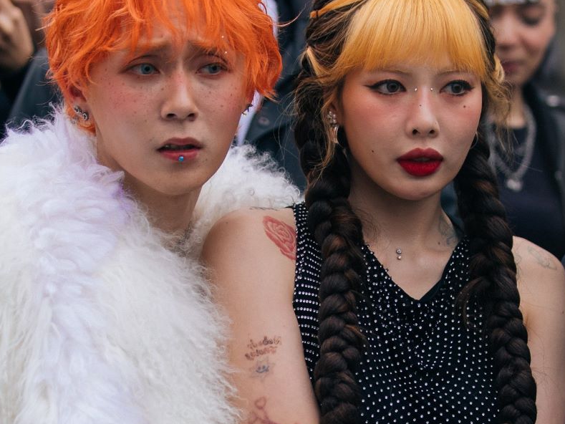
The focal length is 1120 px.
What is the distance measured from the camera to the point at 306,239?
2.42 m

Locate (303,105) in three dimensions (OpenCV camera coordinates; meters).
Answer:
(0.05, -0.24, 2.53)

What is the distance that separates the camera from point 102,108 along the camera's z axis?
229 cm

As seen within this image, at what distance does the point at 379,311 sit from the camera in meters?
2.37

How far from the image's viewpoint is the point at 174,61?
224 centimetres

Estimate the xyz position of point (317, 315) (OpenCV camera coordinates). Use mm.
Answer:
(73, 214, 2318)

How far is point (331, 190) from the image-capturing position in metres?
2.44

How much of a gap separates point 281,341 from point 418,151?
0.49 m

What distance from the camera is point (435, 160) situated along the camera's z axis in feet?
7.68

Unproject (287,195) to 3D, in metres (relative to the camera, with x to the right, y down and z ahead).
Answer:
(0.01, -0.04, 2.73)

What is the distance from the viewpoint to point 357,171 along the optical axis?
8.19ft

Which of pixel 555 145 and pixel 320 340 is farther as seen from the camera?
pixel 555 145

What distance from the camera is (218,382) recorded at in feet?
7.31

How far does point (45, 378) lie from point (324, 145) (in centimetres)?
83

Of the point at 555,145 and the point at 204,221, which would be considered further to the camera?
the point at 555,145

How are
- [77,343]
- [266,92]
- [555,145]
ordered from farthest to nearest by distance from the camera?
[555,145] → [266,92] → [77,343]

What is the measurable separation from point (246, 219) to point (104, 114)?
14.7 inches

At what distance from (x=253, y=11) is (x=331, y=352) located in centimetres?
72

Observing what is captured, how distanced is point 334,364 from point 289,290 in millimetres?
197

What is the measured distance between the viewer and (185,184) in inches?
89.6

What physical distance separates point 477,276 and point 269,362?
519 millimetres

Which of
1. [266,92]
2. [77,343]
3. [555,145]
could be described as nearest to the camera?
[77,343]
